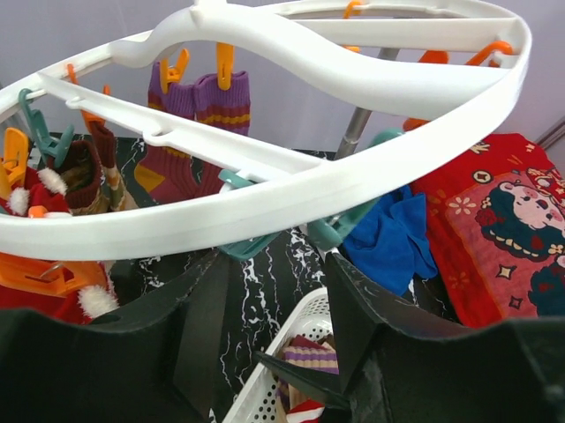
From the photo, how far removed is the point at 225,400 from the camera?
51.0 centimetres

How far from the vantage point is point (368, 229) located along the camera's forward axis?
2.233 ft

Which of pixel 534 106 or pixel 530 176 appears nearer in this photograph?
pixel 530 176

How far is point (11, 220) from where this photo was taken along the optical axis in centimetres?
12.8

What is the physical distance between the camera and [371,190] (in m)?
0.115

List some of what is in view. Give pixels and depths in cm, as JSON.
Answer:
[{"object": "white perforated basket", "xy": [265, 388], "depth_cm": 52.6}]

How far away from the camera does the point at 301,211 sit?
114 mm

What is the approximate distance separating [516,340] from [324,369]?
478 millimetres

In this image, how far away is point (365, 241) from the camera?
26.46 inches

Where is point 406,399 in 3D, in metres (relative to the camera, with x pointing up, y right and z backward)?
(-0.034, 0.023, -0.063)

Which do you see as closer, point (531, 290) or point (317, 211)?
point (317, 211)

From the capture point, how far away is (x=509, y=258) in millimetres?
612

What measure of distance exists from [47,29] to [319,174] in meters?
0.622

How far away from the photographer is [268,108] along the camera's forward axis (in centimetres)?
70.7

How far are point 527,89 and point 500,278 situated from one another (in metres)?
0.421

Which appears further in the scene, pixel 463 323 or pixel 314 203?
pixel 463 323

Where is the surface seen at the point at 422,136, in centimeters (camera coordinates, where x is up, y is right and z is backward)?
(2.7, 4.7, -11.6)

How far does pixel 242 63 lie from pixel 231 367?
0.517 m
